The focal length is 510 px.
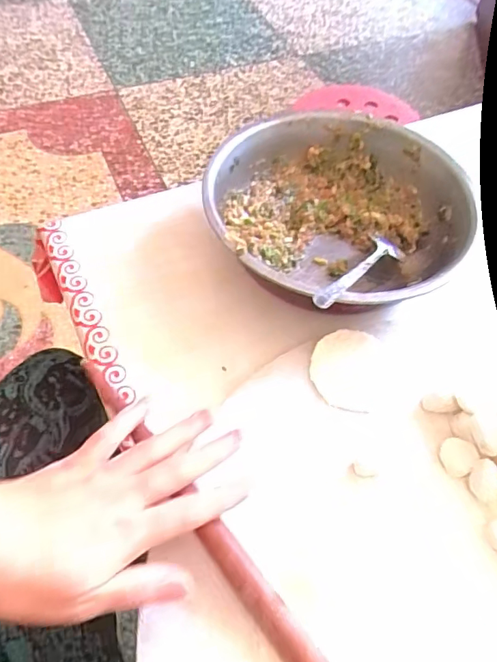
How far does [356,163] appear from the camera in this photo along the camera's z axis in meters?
0.55

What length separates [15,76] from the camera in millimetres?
1780

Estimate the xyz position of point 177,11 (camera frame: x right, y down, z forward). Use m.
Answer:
(-0.298, -1.344, 2.140)

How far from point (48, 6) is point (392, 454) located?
2423mm

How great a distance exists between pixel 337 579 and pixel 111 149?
4.937 feet

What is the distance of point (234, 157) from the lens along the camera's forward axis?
1.618 feet

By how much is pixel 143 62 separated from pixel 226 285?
1.75 metres

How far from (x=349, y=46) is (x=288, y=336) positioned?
1.98 meters

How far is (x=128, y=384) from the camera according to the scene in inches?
16.52

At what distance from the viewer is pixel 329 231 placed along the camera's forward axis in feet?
1.73

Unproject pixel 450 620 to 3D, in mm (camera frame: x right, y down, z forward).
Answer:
(128, 182, 320)

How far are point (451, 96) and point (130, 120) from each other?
3.928ft

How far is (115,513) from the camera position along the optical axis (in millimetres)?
296

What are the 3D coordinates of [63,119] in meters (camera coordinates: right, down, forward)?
(-0.597, -0.686, 1.644)

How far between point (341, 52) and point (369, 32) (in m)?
0.23

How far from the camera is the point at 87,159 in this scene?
1525 millimetres

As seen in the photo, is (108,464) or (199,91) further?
(199,91)

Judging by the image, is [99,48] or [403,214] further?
[99,48]

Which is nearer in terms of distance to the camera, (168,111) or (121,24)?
(168,111)

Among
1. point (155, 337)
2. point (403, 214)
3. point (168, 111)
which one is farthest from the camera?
point (168, 111)

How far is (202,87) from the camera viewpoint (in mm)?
1814

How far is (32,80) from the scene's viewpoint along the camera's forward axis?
5.901ft

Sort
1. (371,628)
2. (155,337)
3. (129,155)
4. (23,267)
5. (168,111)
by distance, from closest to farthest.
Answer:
(371,628) → (155,337) → (23,267) → (129,155) → (168,111)
